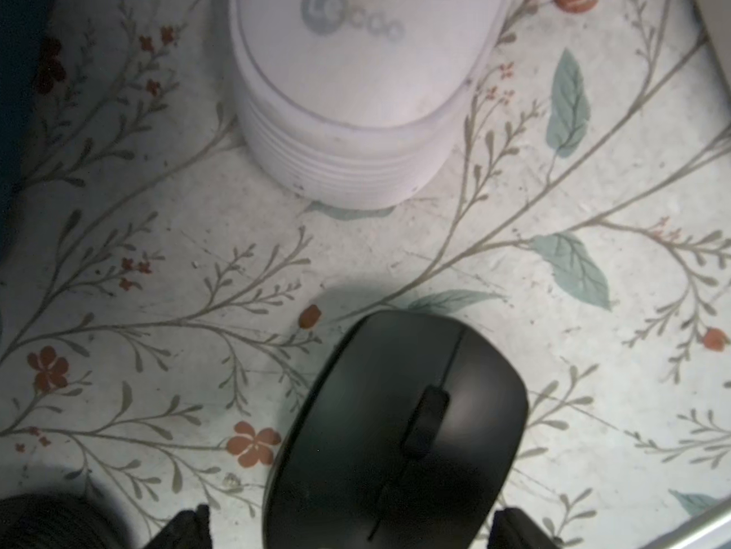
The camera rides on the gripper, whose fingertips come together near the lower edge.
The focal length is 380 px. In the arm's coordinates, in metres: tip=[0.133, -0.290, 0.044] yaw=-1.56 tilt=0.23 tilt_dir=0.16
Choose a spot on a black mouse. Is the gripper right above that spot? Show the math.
Black mouse: pixel (396, 467)
Spot straight below the gripper: (344, 521)
Gap right in the image ≈ 0.013 m
Gap up in the image ≈ 0.014 m
Image right, in the arm's axes = (cos(yaw), sin(yaw)) = (cos(-1.56), sin(-1.56)) = (0.011, -1.000)
Image up, in the arm's axes = (-sin(yaw), cos(yaw)) = (1.000, 0.011)
Move = gap right * image right + gap up * image up = 0.013 * (0.011, -1.000) + 0.014 * (1.000, 0.011) = (0.014, -0.013) m
Target = tip + move = (0.133, -0.290) + (0.014, -0.013) = (0.147, -0.303) m
Distance to move = sqrt(0.014^2 + (-0.013)^2) = 0.019 m
Lined up (within 0.02 m)? 0.019 < 0.02, so yes
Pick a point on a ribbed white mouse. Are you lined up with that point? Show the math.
Ribbed white mouse: pixel (361, 63)
Spot straight below the gripper: (344, 521)
Gap right in the image ≈ 0.004 m
Gap up in the image ≈ 0.098 m
Image right, in the arm's axes = (cos(yaw), sin(yaw)) = (cos(-1.56), sin(-1.56)) = (0.011, -1.000)
Image up, in the arm's axes = (-sin(yaw), cos(yaw)) = (1.000, 0.011)
Move = gap right * image right + gap up * image up = 0.004 * (0.011, -1.000) + 0.098 * (1.000, 0.011) = (0.098, -0.003) m
Target = tip + move = (0.133, -0.290) + (0.098, -0.003) = (0.231, -0.293) m
Distance to move = sqrt(0.098^2 + (-0.003)^2) = 0.098 m
Lined up (within 0.02 m)? 0.098 >= 0.02, so no
